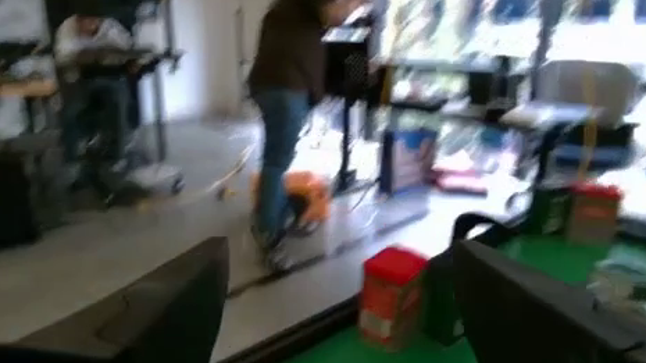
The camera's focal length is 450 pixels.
Tell me if the dark tin at (443, 301) is on the left or right side of the fingertips as seen in the image.
Answer:
right
If the fingertips moved straight toward the red box at (392, 294) and could travel 20 cm, would they reach it? Yes or no?
Answer:
no
